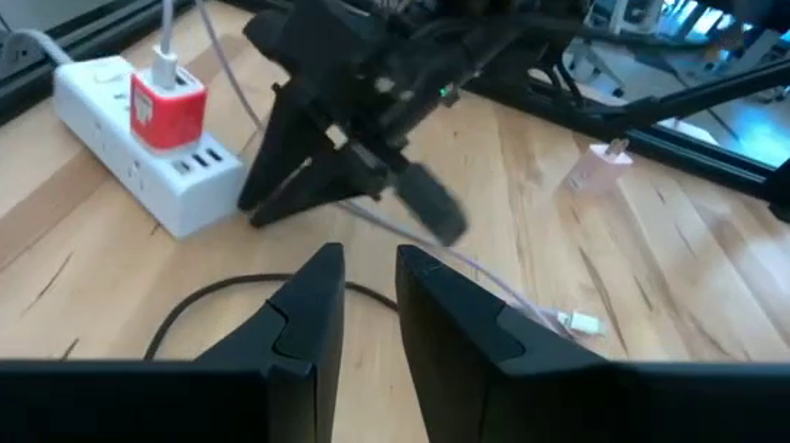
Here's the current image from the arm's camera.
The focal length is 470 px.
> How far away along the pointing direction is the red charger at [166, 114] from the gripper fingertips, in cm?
Approx. 14.2 centimetres.
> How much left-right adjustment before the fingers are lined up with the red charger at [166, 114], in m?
Left 0.095 metres.
